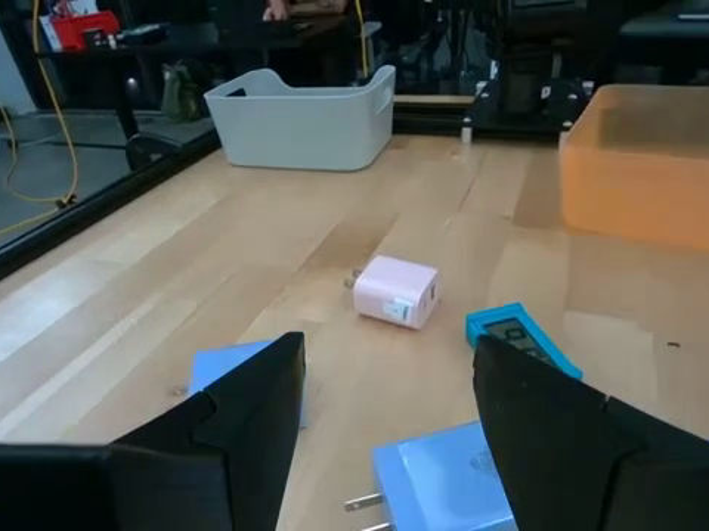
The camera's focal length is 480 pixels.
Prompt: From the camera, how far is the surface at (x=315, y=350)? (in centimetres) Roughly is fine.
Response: Close to 29 cm.

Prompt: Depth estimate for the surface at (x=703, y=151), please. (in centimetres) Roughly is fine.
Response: Close to 45 cm.

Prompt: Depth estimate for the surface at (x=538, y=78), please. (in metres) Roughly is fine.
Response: About 0.53 m from the camera.

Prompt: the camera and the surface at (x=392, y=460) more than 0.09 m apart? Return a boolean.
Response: true

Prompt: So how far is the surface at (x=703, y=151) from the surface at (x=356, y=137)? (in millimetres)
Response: They're about 329 mm apart.

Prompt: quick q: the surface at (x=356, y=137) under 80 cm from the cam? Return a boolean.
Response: true

